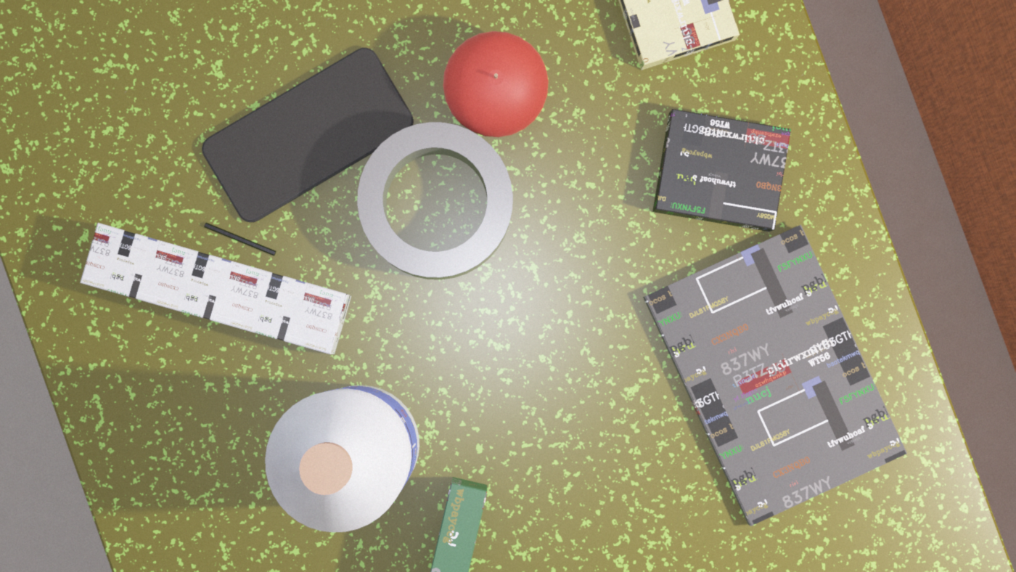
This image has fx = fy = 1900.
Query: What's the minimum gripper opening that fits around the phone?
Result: Looks like 0.07 m.
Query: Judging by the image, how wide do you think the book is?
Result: Something like 0.13 m.
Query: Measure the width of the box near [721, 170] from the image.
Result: 0.09 m wide.
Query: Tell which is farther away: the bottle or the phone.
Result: the phone
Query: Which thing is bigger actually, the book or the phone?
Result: The book, I'd say.
